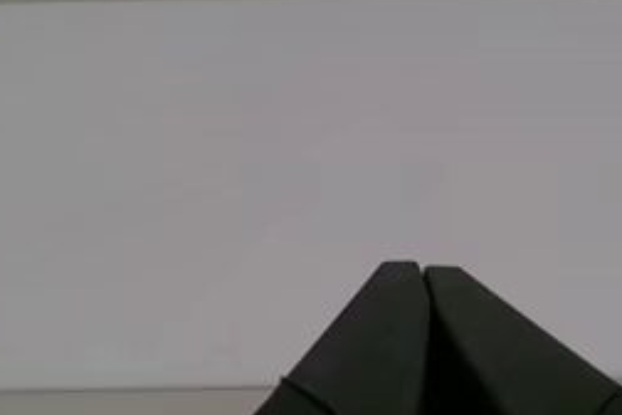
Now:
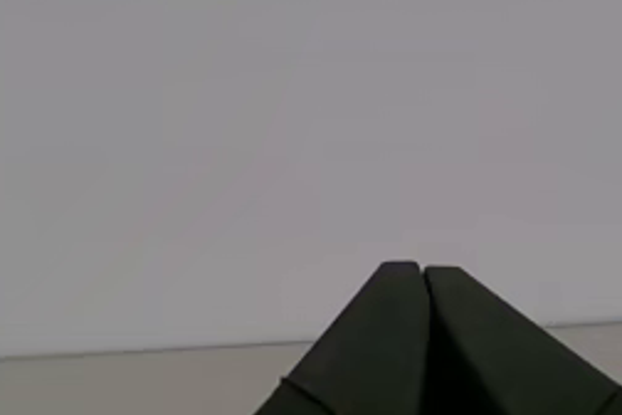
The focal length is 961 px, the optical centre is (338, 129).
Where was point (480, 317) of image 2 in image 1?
on the gripper
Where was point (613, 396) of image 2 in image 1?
on the gripper
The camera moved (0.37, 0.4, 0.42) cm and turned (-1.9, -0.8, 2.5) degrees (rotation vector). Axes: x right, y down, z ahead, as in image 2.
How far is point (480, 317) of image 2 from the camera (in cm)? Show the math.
Same point in image 1: it moves with the camera, so can't triangulate
Estimated depth: about 8.9 cm
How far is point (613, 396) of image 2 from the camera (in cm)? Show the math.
Same point in image 1: it moves with the camera, so can't triangulate
Estimated depth: about 7.2 cm
